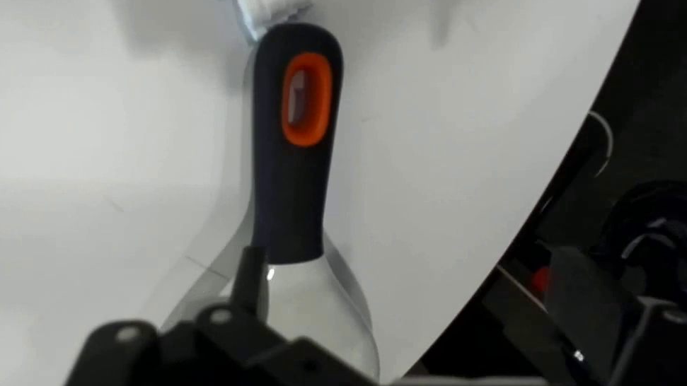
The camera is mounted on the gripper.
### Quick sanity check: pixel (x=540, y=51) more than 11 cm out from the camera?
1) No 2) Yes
2) Yes

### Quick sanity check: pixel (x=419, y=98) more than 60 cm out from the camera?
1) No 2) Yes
1) No

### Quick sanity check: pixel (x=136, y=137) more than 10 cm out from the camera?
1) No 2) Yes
2) Yes

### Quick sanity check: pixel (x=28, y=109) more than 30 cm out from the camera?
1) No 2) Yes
1) No

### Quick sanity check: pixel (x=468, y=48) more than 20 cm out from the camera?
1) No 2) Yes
2) Yes

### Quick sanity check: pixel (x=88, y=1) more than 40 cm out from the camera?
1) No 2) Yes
1) No

